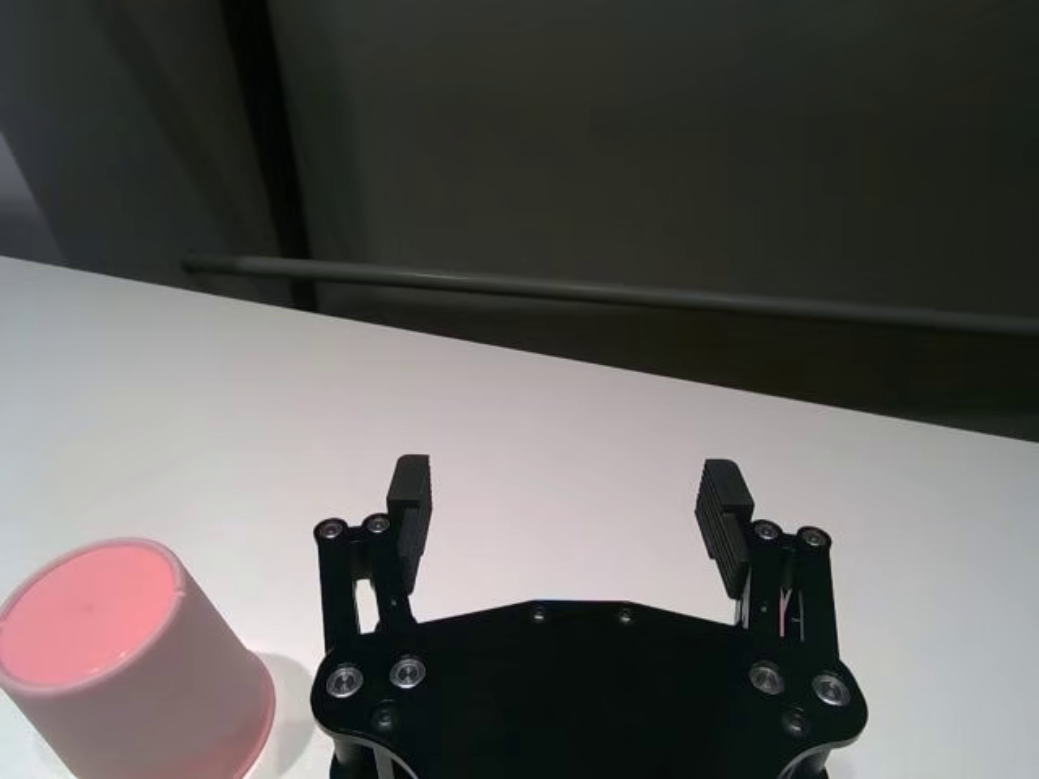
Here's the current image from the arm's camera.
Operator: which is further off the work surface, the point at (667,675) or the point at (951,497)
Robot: point at (667,675)
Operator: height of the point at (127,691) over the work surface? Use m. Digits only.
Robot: 0.075
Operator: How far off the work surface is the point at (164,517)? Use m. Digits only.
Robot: 0.000
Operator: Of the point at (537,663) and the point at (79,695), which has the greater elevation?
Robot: point at (537,663)
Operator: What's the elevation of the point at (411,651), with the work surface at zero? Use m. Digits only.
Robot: 0.150
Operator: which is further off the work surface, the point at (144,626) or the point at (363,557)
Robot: point at (363,557)
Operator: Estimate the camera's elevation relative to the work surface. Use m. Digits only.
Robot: 0.254
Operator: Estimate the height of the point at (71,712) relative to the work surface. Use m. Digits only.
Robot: 0.075
